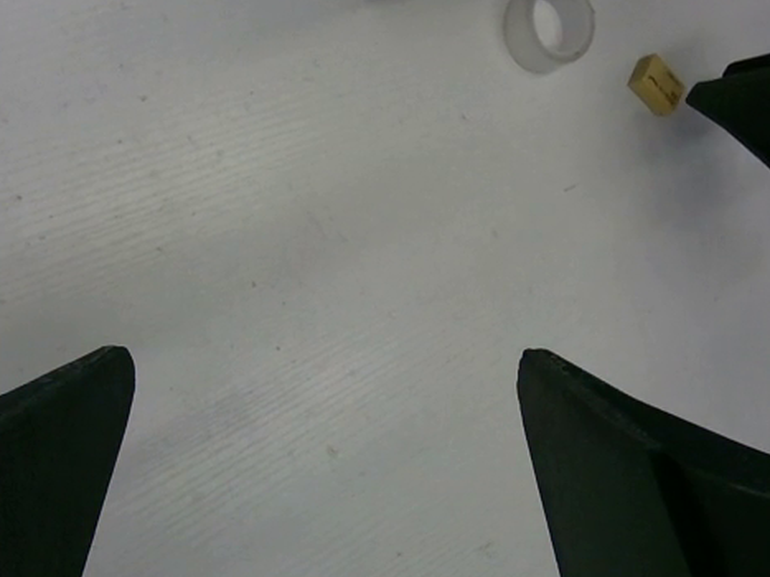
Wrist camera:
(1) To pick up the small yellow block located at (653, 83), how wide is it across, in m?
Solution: Best guess: 0.026 m.
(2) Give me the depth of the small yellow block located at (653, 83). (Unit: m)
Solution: It's 0.388 m away.
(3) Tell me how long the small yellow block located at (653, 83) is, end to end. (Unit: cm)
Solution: around 3.8 cm
